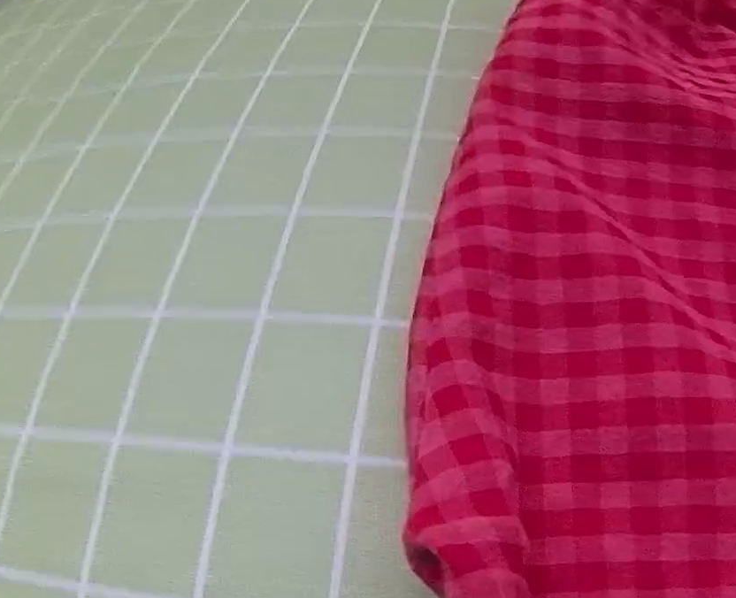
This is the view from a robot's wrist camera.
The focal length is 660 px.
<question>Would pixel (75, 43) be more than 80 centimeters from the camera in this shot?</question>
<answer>no</answer>
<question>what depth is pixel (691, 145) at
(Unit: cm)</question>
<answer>Looks like 21 centimeters.</answer>
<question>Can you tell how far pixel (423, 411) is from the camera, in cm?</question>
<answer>About 15 centimeters.</answer>
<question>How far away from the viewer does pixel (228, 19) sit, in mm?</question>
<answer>That's 341 millimeters.</answer>
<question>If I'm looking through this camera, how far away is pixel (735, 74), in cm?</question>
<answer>Roughly 24 centimeters from the viewpoint.</answer>
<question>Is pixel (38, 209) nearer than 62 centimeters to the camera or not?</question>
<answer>yes</answer>
